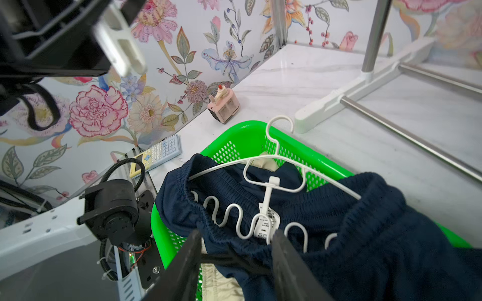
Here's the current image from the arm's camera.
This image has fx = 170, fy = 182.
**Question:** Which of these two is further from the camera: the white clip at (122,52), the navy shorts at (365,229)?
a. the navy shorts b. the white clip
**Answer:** a. the navy shorts

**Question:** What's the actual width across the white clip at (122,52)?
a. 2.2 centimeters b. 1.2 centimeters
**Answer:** a. 2.2 centimeters

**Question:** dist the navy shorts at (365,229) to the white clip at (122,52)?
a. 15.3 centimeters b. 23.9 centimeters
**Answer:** b. 23.9 centimeters

